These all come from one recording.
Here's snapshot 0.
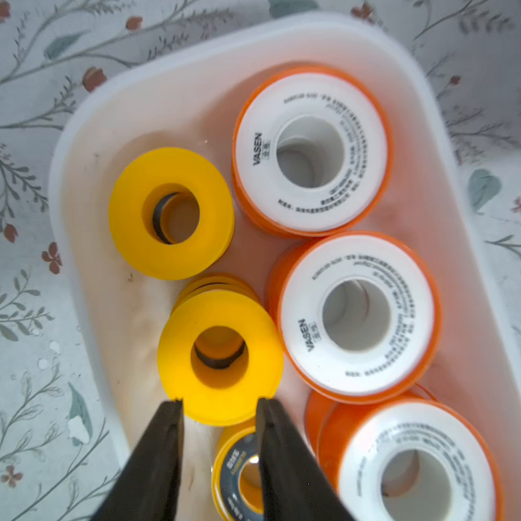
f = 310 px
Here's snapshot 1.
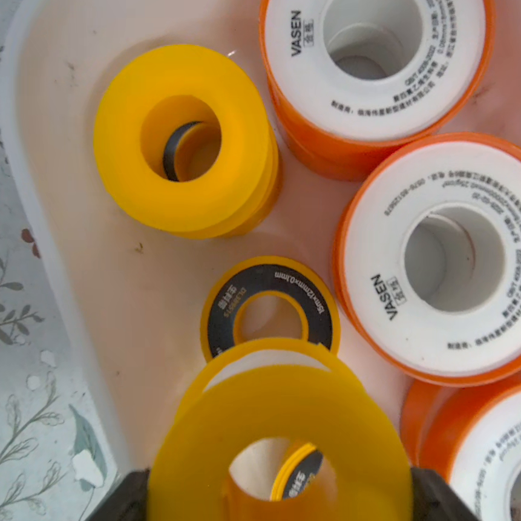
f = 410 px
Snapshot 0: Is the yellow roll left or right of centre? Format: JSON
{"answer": "left"}
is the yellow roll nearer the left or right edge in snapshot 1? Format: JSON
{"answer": "left"}
